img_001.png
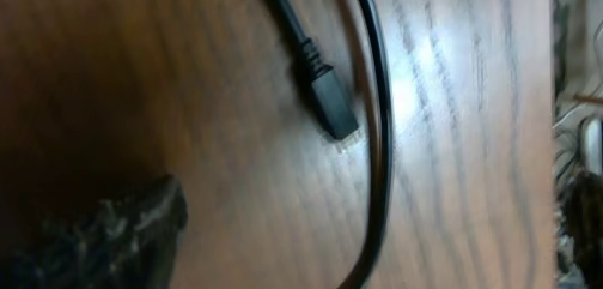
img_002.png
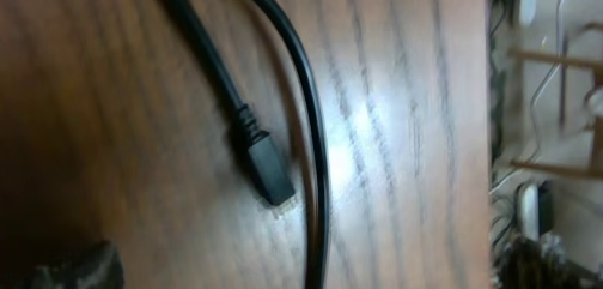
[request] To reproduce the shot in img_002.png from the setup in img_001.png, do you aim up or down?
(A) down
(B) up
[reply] (B) up
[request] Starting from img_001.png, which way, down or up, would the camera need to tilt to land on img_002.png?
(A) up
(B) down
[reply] (A) up
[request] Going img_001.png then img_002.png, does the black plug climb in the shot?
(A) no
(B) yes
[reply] (A) no
